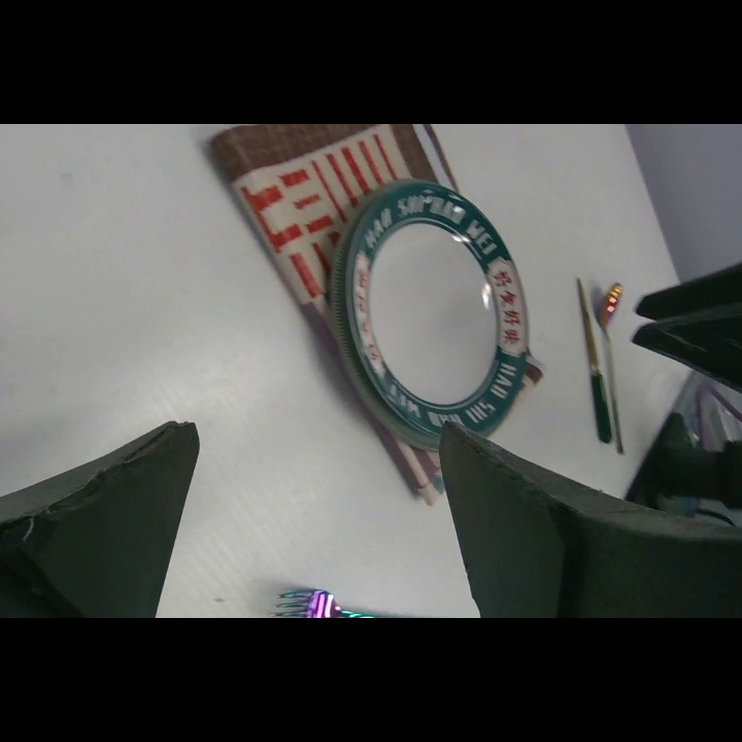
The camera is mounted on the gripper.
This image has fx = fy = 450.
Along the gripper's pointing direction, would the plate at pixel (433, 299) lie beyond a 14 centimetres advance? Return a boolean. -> True
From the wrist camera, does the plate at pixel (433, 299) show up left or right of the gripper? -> Right.
